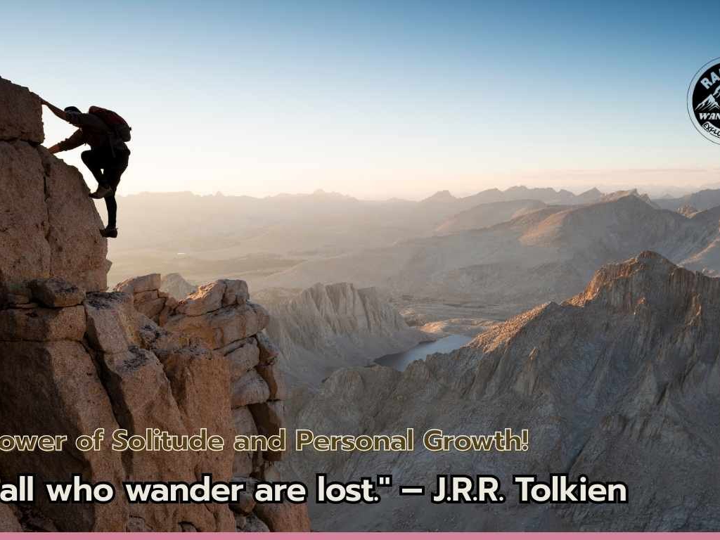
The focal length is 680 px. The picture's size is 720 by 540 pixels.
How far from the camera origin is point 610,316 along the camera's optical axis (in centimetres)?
2516

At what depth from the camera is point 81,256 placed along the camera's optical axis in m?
9.19

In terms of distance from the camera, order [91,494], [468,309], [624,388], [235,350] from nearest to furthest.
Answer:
[91,494], [235,350], [624,388], [468,309]

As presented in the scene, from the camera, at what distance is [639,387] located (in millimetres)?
21574

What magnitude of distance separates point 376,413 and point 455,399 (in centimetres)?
320

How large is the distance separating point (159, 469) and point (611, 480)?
15.0 metres

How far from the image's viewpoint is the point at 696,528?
17.1 meters

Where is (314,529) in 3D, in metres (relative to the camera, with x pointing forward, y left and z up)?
(20.00, 1.33, -7.62)

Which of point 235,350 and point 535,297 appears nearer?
point 235,350

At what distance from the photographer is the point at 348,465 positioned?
76.3ft

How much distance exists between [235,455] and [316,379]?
25.7m

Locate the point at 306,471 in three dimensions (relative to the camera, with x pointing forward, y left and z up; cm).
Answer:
(2320, 181, -688)

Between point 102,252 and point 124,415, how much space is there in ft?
8.86

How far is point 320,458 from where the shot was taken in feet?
78.3

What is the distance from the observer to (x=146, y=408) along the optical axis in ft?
26.9

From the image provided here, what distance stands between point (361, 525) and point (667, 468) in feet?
28.9

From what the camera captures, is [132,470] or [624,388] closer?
[132,470]

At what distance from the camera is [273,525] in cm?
1015

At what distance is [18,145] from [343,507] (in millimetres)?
15579

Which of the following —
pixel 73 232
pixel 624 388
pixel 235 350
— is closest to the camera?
pixel 73 232

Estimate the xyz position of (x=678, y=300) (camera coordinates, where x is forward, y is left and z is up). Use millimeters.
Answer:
(24239, -11399, -1098)

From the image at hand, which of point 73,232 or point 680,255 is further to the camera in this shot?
point 680,255

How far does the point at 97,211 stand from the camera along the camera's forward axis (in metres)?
9.65
